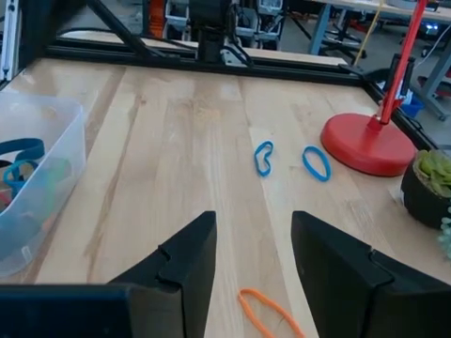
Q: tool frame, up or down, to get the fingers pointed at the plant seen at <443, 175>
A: Down.
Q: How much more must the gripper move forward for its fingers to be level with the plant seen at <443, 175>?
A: Approximately 9 inches.
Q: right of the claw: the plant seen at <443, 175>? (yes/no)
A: yes
